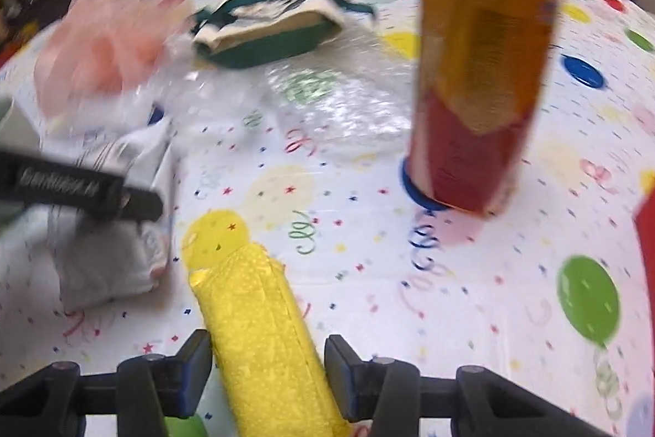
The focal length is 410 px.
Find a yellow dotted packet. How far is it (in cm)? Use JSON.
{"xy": [268, 344], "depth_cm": 14.3}
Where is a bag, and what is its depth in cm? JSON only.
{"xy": [273, 30], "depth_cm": 28.0}
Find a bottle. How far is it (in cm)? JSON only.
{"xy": [483, 68], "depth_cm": 13.8}
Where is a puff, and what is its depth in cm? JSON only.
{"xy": [102, 46], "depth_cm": 26.2}
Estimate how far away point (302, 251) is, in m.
0.216
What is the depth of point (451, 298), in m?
0.185
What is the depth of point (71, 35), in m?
0.262
